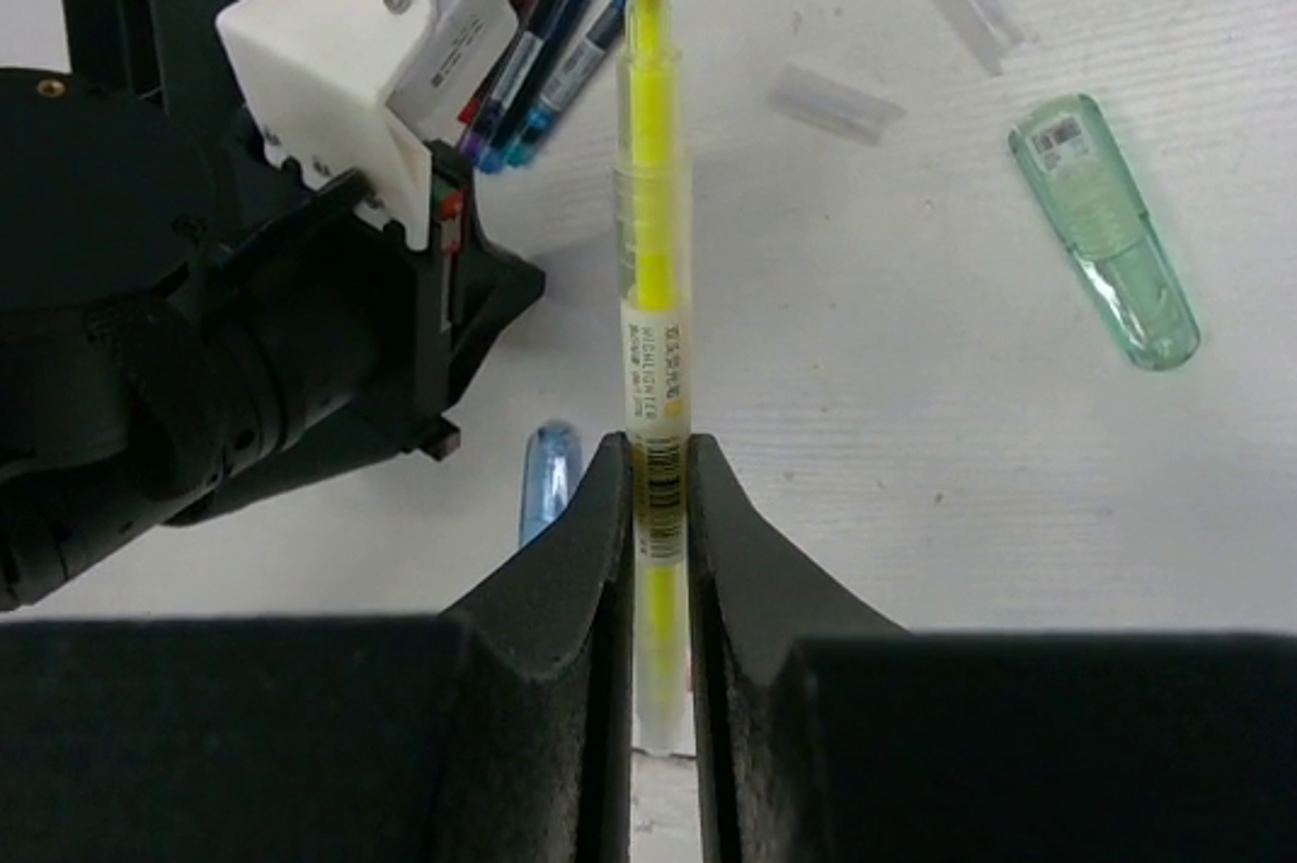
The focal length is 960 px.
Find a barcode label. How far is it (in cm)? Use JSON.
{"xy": [650, 335], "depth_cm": 12.7}
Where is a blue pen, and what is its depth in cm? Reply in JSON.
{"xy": [602, 37], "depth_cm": 35.3}
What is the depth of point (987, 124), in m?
0.302
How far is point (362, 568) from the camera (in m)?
0.436
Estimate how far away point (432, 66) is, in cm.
22.3
